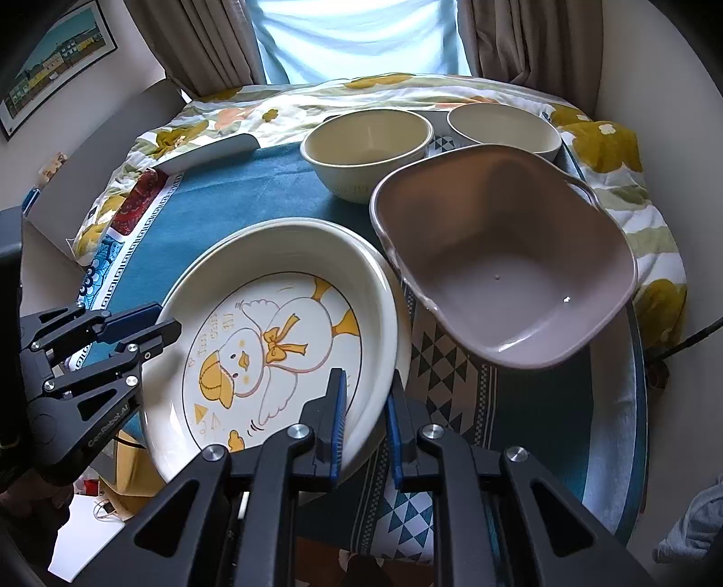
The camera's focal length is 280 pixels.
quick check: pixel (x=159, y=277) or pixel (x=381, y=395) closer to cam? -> pixel (x=381, y=395)
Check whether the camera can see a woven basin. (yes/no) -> no
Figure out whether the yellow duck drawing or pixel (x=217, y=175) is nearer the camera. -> the yellow duck drawing
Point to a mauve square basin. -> (x=502, y=262)
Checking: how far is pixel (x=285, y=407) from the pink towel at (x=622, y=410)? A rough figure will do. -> can't see any pink towel
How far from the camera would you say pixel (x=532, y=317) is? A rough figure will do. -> 6 in
